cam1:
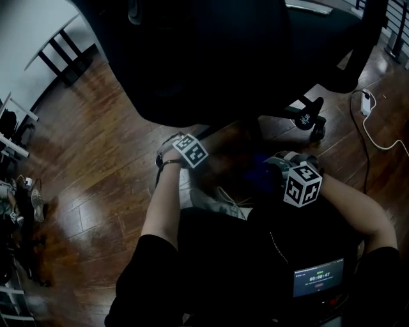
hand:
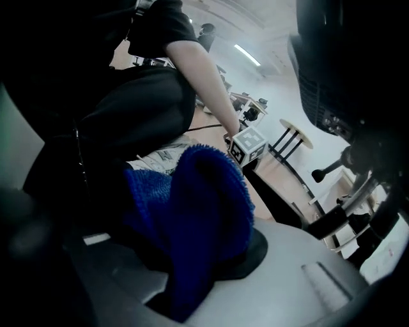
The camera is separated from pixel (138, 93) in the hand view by 11.2 cm.
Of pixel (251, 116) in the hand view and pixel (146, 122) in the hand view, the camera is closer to pixel (146, 122) in the hand view.
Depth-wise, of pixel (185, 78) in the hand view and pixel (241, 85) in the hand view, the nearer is pixel (185, 78) in the hand view.
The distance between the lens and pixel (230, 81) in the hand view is 330.4 cm.
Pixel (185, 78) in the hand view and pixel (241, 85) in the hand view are 470.6 cm apart.
